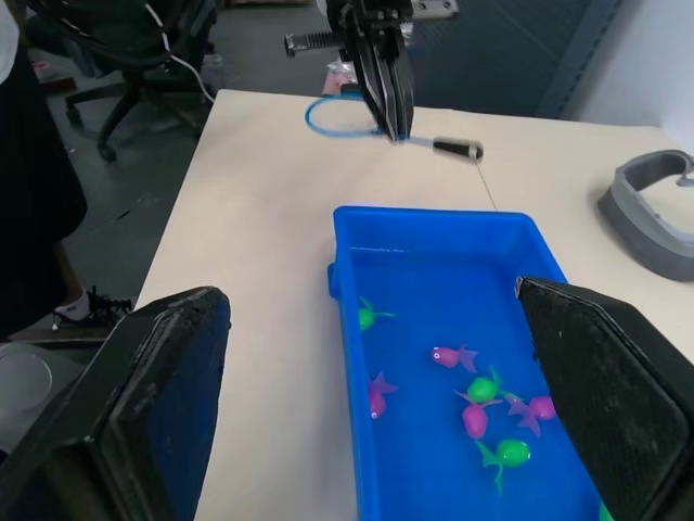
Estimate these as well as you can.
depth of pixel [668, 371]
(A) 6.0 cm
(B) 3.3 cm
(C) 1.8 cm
(A)
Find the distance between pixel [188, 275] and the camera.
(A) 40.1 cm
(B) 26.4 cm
(A)
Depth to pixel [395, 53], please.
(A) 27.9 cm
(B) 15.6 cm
(A)
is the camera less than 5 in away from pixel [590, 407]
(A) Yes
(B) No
(A)
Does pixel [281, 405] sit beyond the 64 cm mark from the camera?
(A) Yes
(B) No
(B)
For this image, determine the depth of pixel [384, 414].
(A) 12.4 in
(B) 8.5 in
(A)
